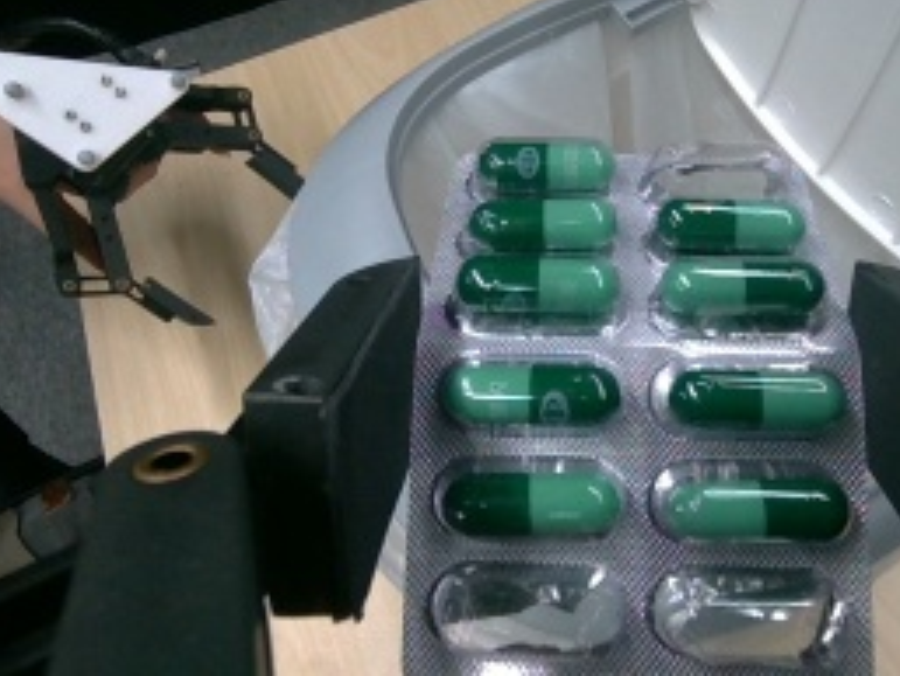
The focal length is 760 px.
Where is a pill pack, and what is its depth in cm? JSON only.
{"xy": [639, 488], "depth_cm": 8.0}
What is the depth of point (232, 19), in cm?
138.7
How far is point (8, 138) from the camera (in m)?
0.369
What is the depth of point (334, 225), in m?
0.209
